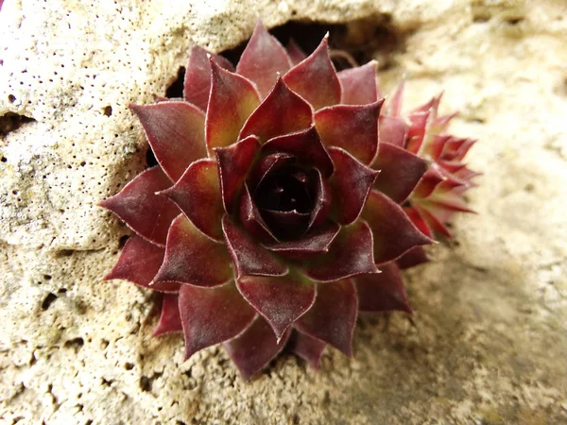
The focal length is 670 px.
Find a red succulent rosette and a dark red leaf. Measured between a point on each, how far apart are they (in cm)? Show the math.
Red succulent rosette: pixel (271, 204), depth ≈ 15.7 cm
Dark red leaf: pixel (228, 107), depth ≈ 15.4 cm
Offset across the image ≈ 2.5 cm
Depth offset = 15.7 − 15.4 = 0.3 cm
Distance = √(offset across the image² + depth offset²) = √(2.5² + 0.3²) = 2.5 cm
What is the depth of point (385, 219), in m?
0.16
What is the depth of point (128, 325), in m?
0.17
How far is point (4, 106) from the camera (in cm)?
15.3
